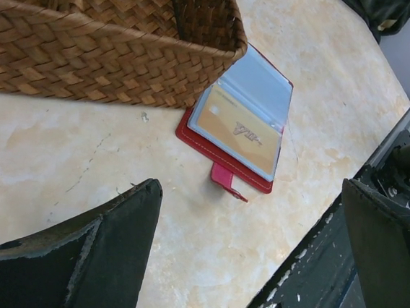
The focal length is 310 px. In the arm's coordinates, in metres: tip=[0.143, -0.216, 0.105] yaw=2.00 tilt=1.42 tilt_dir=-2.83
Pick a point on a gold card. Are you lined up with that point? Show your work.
Gold card: pixel (235, 127)
Spot straight below the gripper: (164, 229)
Error right in the image ~ 0.050 m
Error up in the image ~ 0.098 m
Image right, in the arm's axes = (cos(yaw), sin(yaw)) = (cos(2.00), sin(2.00)) = (-0.416, 0.909)
Image up, in the arm's axes = (-sin(yaw), cos(yaw)) = (-0.909, -0.416)
Move = error right * image right + error up * image up = 0.050 * (-0.416, 0.909) + 0.098 * (-0.909, -0.416) = (-0.110, 0.005) m
New position = tip + move = (0.143, -0.216) + (-0.110, 0.005) = (0.033, -0.211) m
Length of the move = sqrt((-0.110)**2 + 0.005**2) = 0.110 m
Lined up (within 0.02 m)? 0.110 >= 0.02, so no
